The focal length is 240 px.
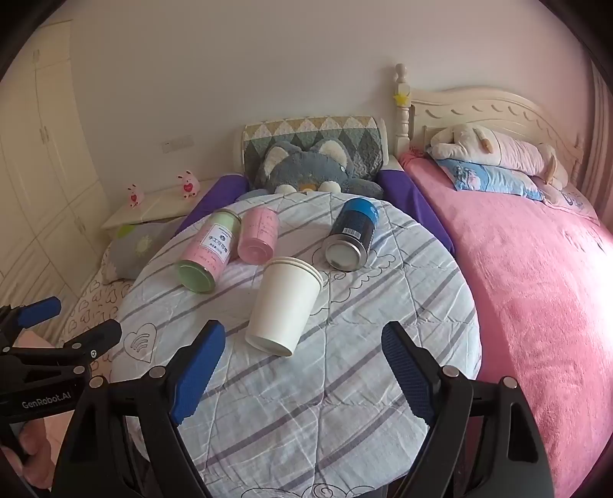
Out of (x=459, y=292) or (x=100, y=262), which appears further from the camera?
(x=100, y=262)

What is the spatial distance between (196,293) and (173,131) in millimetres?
1352

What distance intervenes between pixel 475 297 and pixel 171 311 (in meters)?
0.66

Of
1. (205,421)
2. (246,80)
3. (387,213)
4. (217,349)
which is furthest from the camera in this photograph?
(246,80)

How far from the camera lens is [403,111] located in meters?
0.94

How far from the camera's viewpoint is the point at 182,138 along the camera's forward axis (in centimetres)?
118.1

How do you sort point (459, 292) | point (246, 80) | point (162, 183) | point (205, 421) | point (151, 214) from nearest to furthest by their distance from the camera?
point (205, 421), point (459, 292), point (246, 80), point (151, 214), point (162, 183)

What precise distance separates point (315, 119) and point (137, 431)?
4.129ft

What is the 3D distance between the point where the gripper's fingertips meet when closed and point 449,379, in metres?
0.08

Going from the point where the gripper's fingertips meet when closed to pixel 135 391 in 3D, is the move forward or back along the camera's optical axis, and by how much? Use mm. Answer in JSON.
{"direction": "back", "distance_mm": 72}

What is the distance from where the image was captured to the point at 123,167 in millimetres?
1300

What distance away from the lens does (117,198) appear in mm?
1477

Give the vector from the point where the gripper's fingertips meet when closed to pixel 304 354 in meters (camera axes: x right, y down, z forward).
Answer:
(0.001, 0.063, 0.114)

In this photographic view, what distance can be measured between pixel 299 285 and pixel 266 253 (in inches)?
4.70

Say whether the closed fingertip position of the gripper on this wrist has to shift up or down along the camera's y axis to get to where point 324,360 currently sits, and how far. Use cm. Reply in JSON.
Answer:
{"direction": "down", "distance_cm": 6.7}

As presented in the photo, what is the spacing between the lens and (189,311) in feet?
0.99

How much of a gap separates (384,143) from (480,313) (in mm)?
854

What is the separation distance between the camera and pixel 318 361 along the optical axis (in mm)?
236

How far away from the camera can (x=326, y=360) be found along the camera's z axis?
0.23 metres

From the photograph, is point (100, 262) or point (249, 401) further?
point (100, 262)

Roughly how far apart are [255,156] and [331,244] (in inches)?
36.19

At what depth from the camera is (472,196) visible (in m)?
0.75

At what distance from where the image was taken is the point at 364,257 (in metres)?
0.30

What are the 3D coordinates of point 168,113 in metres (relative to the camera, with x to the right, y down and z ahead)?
(-0.827, -0.916, 1.067)

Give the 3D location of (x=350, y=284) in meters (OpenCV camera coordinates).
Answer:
(0.065, 0.030, 0.311)

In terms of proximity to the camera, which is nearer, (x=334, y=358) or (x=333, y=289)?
(x=334, y=358)

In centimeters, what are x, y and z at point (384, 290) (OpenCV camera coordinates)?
(10.7, 3.7, 29.5)
